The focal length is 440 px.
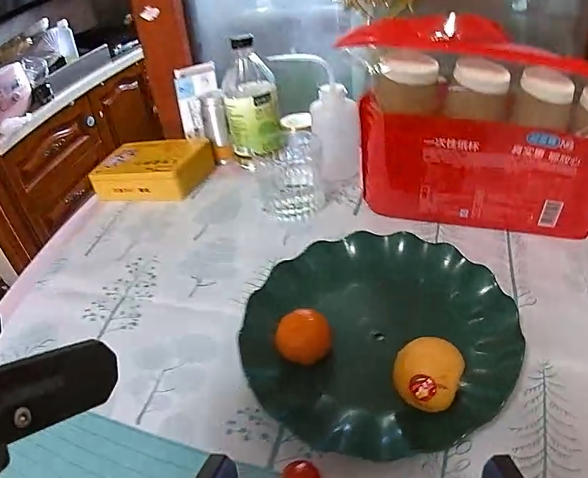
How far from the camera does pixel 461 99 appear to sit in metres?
0.382

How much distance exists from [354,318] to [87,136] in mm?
1519

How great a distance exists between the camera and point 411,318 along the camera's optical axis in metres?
0.372

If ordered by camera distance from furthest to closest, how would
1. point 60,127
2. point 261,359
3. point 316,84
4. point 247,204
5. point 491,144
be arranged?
point 60,127 → point 316,84 → point 247,204 → point 491,144 → point 261,359

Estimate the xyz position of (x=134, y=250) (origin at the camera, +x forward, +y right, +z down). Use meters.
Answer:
(0.533, -0.206, 0.006)

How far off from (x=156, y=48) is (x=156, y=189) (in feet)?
0.875

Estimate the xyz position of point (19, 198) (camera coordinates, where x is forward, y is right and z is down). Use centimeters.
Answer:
(119.2, -88.5, -18.7)

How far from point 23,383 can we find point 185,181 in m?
0.539

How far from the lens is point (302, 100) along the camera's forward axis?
2.067 feet

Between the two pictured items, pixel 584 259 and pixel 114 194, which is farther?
pixel 114 194

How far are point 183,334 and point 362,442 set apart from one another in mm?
210

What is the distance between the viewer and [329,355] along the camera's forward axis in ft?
1.164

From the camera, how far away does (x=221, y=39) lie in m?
0.662

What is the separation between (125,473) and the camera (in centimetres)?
29.8

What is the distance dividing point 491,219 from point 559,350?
0.596 feet

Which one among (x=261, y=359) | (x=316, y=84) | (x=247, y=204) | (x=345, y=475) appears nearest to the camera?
(x=345, y=475)

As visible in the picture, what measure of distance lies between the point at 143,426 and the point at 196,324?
0.116 metres

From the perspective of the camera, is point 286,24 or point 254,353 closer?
point 254,353

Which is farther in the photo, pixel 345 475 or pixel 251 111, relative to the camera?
pixel 251 111

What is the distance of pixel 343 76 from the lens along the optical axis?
2.106 ft

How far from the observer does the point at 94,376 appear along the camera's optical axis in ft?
0.352

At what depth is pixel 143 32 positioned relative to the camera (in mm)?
654

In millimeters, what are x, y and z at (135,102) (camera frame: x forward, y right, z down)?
(1765, -706, -632)
